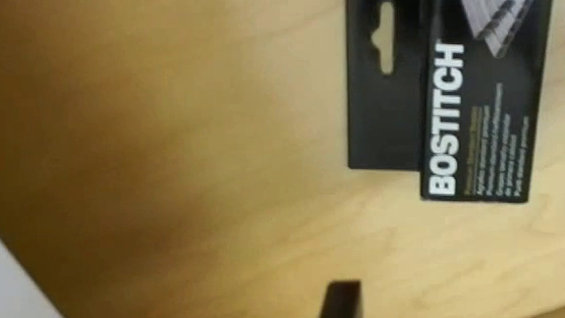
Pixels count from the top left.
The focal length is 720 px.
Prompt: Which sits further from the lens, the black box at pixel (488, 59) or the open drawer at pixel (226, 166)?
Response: That would be the open drawer.

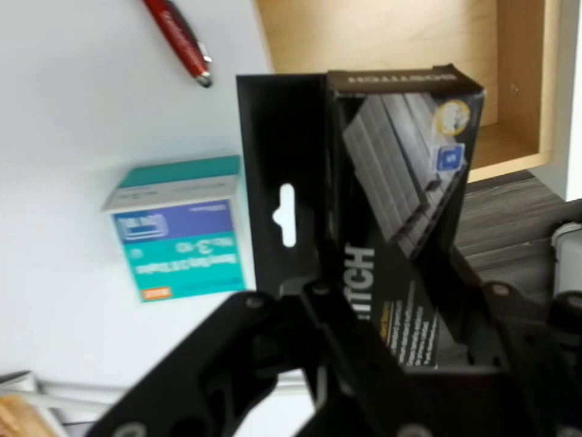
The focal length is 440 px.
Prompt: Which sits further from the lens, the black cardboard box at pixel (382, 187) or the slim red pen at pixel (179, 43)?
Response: That would be the slim red pen.

